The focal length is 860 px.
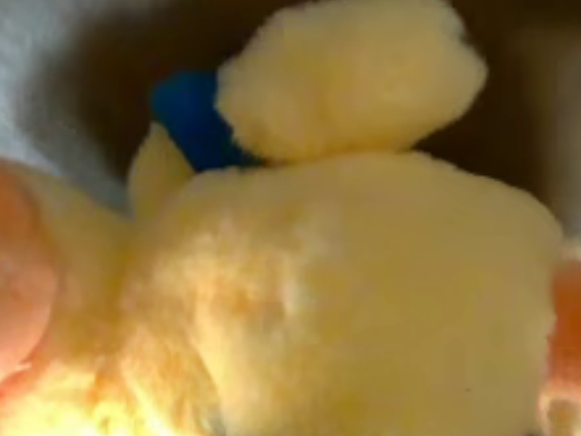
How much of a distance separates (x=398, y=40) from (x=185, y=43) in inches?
1.70

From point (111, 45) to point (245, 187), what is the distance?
0.162ft

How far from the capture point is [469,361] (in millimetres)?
81

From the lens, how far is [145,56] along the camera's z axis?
132 mm

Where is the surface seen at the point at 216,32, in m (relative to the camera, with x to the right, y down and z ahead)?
(-0.011, -0.027, 0.126)

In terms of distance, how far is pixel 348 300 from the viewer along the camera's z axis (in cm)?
8.3

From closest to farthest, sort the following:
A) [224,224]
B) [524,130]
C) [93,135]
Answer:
[224,224] → [524,130] → [93,135]

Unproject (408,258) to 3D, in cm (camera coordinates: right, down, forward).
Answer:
(1.2, 0.4, 8.5)

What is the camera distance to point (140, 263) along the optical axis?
100 mm

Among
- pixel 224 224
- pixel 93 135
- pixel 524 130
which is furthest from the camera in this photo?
pixel 93 135

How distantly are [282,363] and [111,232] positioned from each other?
33mm

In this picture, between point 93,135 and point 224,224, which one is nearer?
point 224,224

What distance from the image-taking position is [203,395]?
3.68 inches

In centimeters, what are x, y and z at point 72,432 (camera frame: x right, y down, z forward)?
(-2.5, 2.5, 10.6)

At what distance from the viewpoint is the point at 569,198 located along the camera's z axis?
4.68 inches

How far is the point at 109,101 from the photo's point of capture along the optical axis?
0.138 metres

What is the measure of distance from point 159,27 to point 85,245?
4.0 centimetres

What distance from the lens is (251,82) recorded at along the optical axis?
10.1cm

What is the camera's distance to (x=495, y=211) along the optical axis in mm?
90
